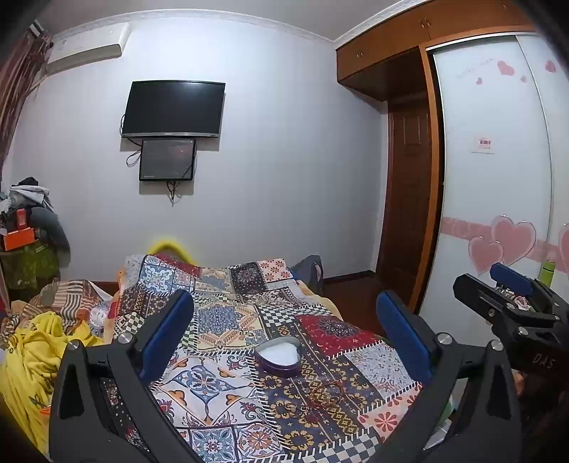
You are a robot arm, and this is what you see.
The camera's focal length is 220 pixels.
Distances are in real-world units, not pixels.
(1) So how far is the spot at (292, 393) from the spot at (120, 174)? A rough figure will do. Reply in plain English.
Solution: The actual distance between the spot at (292, 393) and the spot at (120, 174) is close to 1.6m.
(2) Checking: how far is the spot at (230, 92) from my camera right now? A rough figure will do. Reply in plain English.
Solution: Along the camera's viewing axis, the spot at (230, 92) is 1.4m out.
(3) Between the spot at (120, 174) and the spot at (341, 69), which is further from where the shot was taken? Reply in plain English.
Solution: Between the spot at (341, 69) and the spot at (120, 174), the more distant from the lens is the spot at (341, 69).
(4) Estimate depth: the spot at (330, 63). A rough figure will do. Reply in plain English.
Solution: From where the picture was taken, the spot at (330, 63) is about 1.7m away.
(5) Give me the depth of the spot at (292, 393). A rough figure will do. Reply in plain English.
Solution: Seen from the camera, the spot at (292, 393) lies at a depth of 0.3m.
